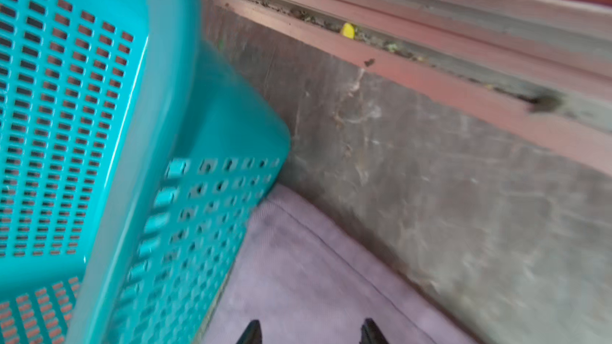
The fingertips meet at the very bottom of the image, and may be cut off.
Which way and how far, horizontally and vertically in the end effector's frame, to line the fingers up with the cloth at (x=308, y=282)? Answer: Move 0.2 centimetres right and 2.9 centimetres down.
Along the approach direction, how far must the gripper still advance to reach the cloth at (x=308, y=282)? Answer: Roughly 5.5 centimetres ahead of the tips.
